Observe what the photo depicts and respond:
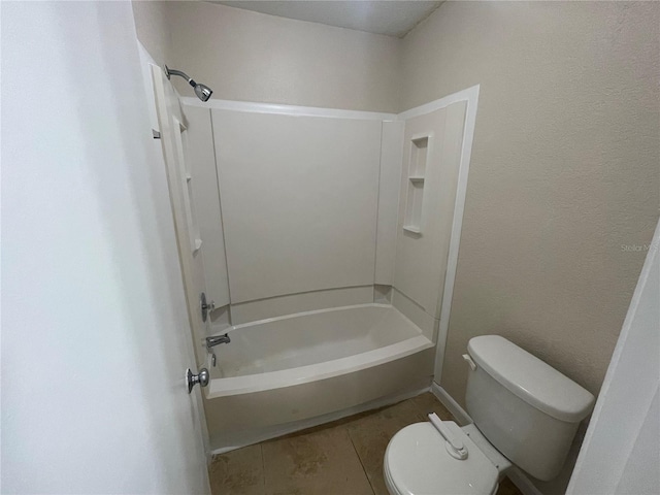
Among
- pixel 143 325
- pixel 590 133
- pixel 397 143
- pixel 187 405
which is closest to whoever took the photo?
pixel 143 325

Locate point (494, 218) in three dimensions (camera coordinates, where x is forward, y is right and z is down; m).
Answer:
(1.31, 0.84, -0.15)

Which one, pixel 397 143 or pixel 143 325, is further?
pixel 397 143

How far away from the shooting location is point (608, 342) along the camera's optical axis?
0.93m

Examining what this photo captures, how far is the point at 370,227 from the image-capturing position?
2.16 metres

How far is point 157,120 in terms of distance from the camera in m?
0.93

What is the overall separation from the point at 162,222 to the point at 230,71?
148cm

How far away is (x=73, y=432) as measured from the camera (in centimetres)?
28

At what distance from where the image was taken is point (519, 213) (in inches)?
47.0

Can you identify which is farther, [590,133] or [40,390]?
[590,133]

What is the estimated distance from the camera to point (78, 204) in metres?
0.31

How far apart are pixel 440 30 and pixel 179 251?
192cm

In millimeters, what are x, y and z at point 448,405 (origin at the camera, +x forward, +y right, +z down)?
(1705, 780, 1045)

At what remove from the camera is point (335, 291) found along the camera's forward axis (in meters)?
2.23

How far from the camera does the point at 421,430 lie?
113 centimetres

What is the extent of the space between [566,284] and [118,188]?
4.74 feet

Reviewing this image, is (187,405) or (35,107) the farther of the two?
(187,405)

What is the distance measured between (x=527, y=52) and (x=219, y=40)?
166 centimetres

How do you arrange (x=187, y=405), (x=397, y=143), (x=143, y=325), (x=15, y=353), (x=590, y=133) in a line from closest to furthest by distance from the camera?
(x=15, y=353)
(x=143, y=325)
(x=187, y=405)
(x=590, y=133)
(x=397, y=143)

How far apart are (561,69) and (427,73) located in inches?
34.4

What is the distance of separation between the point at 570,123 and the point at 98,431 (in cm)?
154

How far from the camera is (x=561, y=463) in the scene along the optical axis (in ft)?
3.13

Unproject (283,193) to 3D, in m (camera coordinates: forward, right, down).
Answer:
(1.89, -0.34, -0.40)
